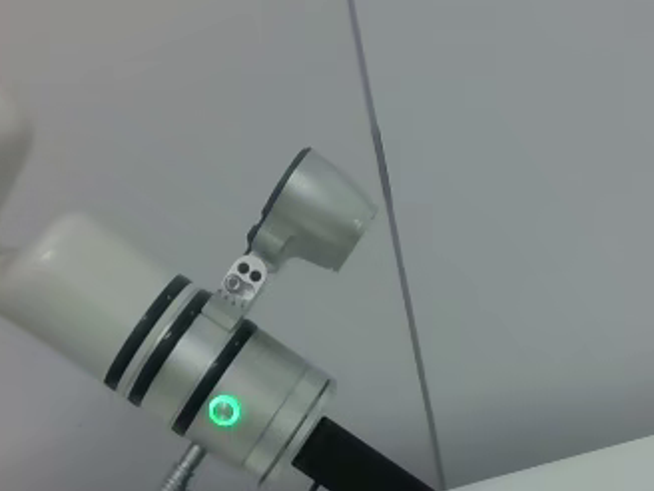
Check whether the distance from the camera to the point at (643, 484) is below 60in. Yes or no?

yes

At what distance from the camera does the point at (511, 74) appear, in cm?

It's roughly 76.5cm from the lens.

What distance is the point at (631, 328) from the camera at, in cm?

Looks like 81.2cm.

